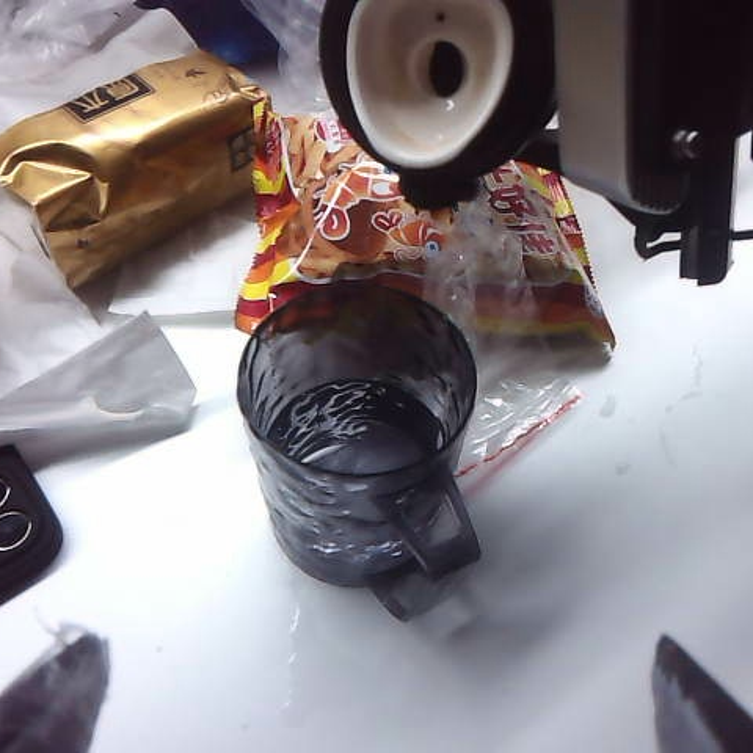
Q1. How far to go forward till I'm level with the cup at (355,375)?
A) 36 centimeters
B) 18 centimeters
A1. B)

